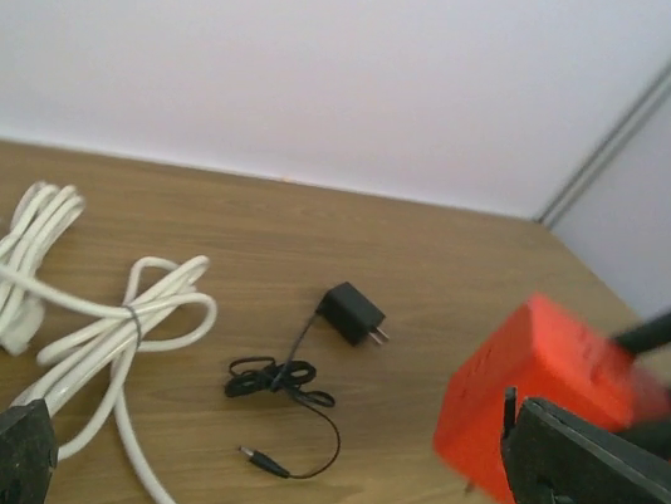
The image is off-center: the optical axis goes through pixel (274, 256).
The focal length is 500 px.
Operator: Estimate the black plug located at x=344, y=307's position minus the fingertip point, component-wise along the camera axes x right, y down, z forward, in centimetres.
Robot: [6.0, 1.0, 33.2]
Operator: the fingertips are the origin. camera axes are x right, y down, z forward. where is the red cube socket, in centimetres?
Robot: [8.8, -0.3, 6.6]
